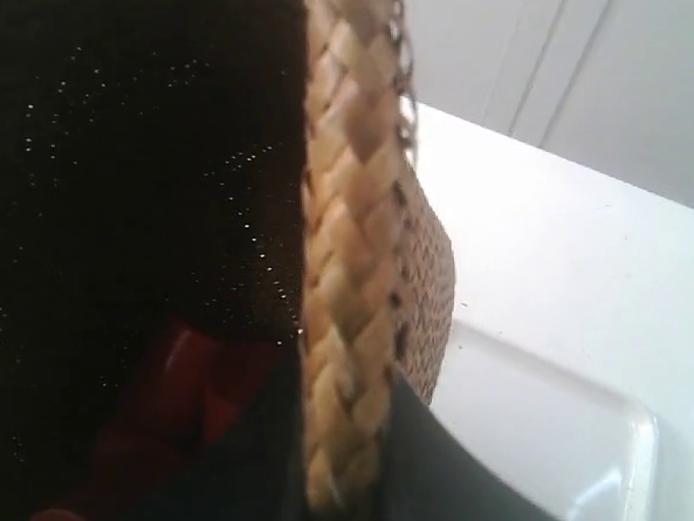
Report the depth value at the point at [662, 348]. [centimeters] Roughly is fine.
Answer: 53 cm
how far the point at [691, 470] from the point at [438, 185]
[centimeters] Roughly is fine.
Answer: 34 cm
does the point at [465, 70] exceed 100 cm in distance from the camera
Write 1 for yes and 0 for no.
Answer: 0
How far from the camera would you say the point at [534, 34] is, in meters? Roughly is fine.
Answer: 0.60 m
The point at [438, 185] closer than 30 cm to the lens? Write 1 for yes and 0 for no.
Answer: 0
